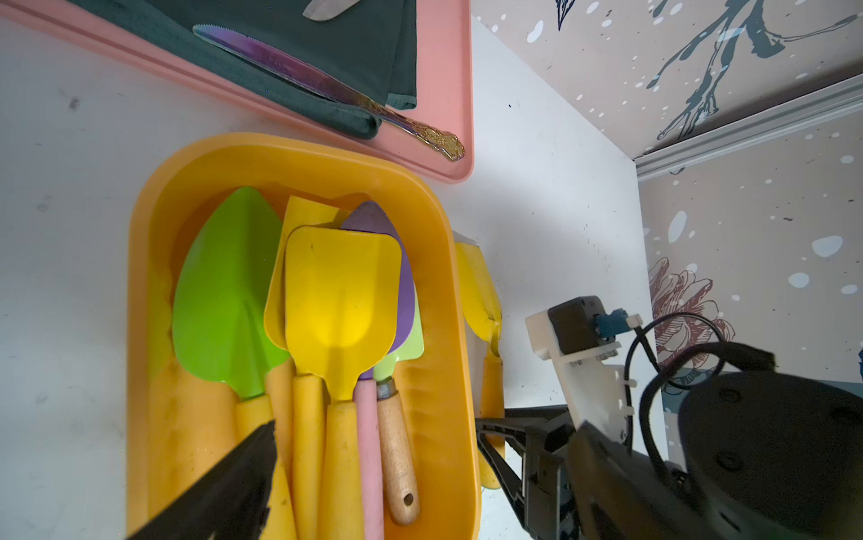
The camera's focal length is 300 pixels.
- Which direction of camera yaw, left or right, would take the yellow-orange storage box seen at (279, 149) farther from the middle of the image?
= right
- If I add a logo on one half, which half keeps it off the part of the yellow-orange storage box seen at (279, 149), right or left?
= right
